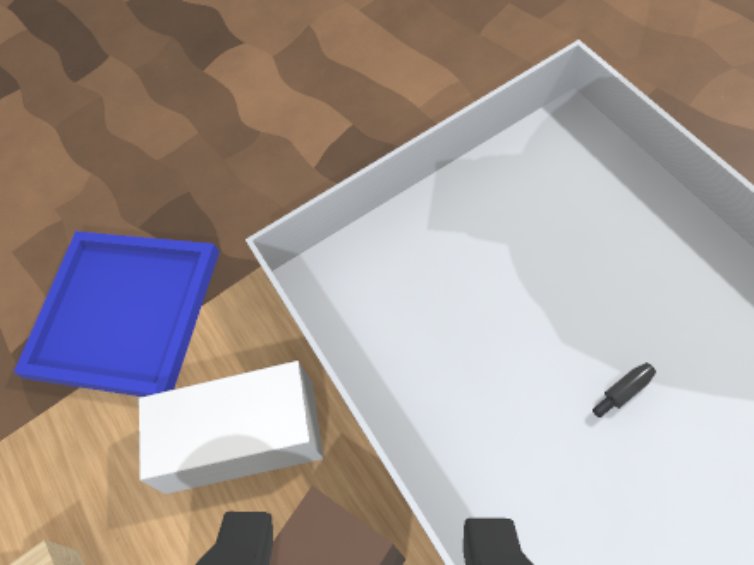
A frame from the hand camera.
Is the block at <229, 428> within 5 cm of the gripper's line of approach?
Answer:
nope
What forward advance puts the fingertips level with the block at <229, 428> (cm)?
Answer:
~19.3 cm
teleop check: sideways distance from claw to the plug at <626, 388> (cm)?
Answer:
right by 12.4 cm
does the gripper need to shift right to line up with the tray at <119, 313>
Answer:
nope
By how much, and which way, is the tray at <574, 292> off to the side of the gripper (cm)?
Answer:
right by 11.0 cm
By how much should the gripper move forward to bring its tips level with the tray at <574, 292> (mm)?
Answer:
~250 mm
